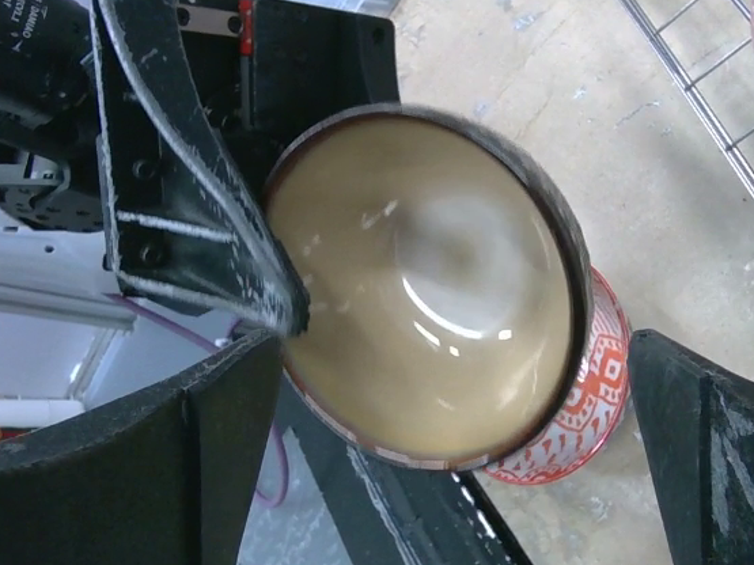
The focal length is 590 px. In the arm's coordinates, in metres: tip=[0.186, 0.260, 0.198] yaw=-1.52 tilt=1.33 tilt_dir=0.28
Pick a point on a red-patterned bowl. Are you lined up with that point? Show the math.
Red-patterned bowl: at (583, 425)
Spot straight below the gripper: (522, 357)
Offset right in the image ≈ -0.045 m (as if seen from straight overhead; perspective puts the point's pixel right of the landing spot)
Offset up in the image ≈ -0.009 m
Image right, in the arm's axes = (cos(yaw), sin(yaw)) = (cos(-1.52), sin(-1.52)) = (0.051, -0.999)
Image up, in the arm's axes = (-sin(yaw), cos(yaw)) = (0.999, 0.051)
Move = offset right · image right + offset up · image up = -0.045 · (0.051, -0.999) + (-0.009) · (0.999, 0.051) = (-0.011, 0.044) m
New position = tip + move = (0.186, 0.260) + (-0.011, 0.044) = (0.175, 0.304) m
Distance to move = √((-0.011)² + 0.044²) = 0.045 m
Lined up (within 0.02 m)? 0.045 ≥ 0.02, so no
